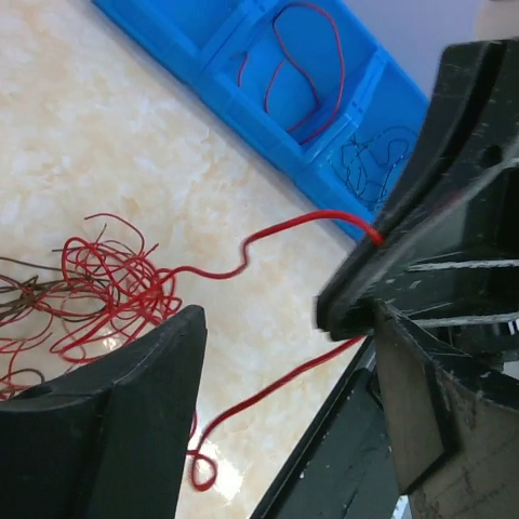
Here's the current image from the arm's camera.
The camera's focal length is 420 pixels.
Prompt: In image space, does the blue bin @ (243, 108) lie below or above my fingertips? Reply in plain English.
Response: In the picture, the blue bin @ (243, 108) is above the fingertips.

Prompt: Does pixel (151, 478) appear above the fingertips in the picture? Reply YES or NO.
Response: NO.

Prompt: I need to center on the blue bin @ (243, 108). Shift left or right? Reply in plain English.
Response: Left, as far as I can tell.

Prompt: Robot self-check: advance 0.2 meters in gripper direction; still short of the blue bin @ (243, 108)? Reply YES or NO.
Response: YES

